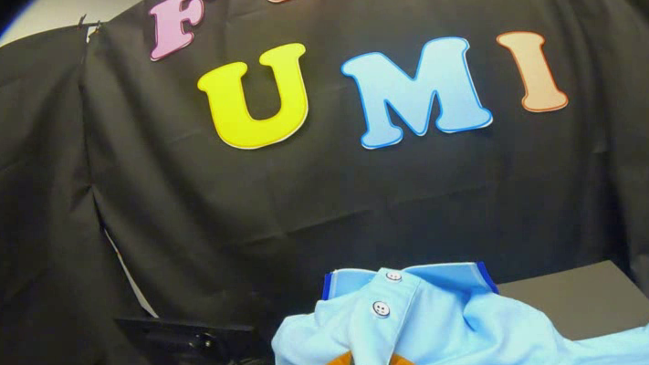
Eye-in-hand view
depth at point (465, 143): 72 cm
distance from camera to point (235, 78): 80 cm
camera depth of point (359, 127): 79 cm
